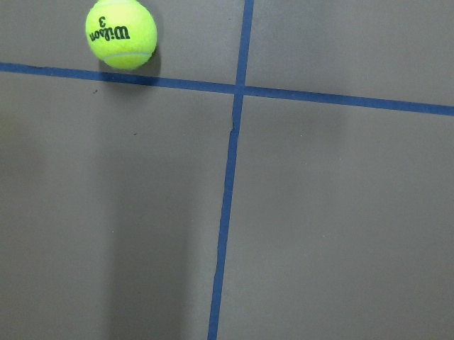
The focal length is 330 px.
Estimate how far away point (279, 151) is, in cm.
35.8
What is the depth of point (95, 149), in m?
0.366
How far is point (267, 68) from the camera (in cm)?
35.7
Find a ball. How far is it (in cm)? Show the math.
Pixel: (120, 27)
Endpoints: (86, 35), (157, 35)
Apparent size = 157 - 86 = 71 px
True size: about 6.6 cm
Distance from the camera = focal length * true size / apparent size = 330 * 6.6 / 71 = 30.7 cm
